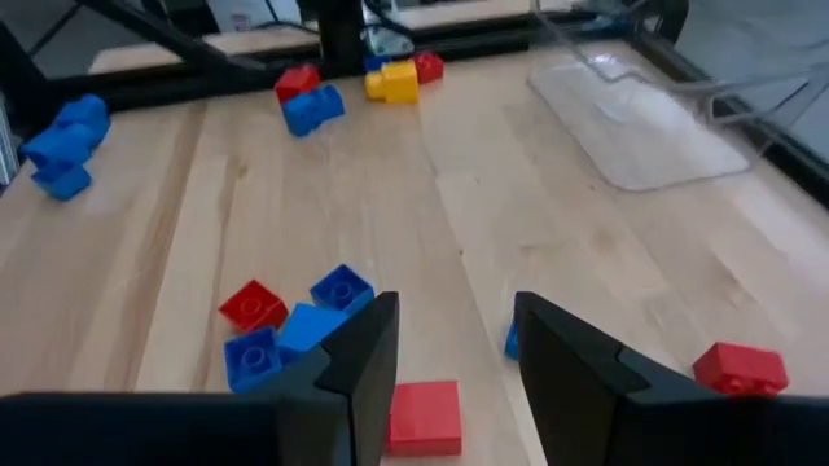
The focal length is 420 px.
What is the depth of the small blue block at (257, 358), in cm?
24.6
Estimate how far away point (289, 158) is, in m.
0.425
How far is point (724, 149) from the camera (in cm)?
39.2
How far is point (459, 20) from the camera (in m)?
0.583
